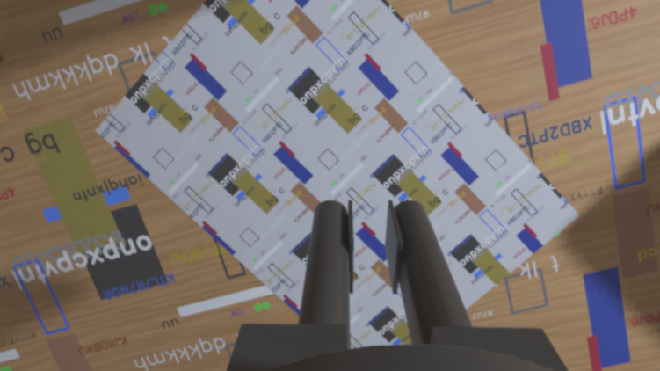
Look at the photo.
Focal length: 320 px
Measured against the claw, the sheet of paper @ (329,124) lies left.
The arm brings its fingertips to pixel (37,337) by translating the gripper 26.1 cm left, 16.8 cm down and 6.2 cm forward.
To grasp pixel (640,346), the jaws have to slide right.
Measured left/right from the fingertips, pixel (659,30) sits 20.2 cm right.
